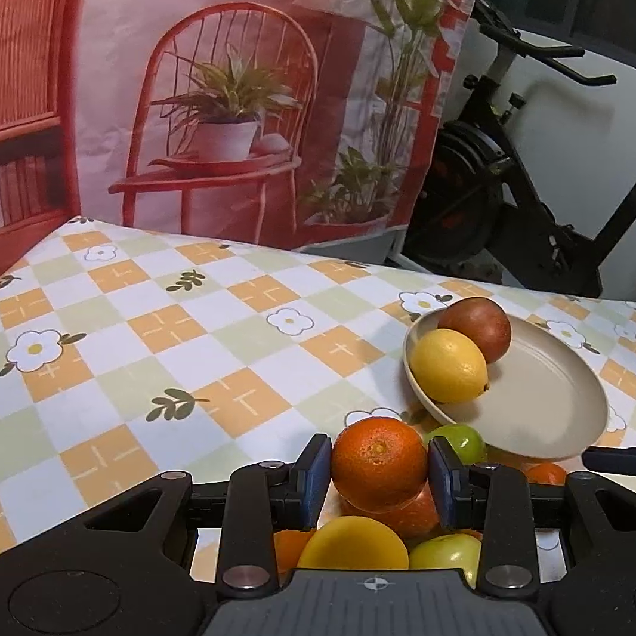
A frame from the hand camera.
Q: Looking at the picture, would you say the beige plate at (543, 406) is left or right of the lemon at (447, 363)?
(A) right
(B) left
A: A
Q: Is the lemon thinner than 7.1 cm in width?
(A) No
(B) Yes
A: B
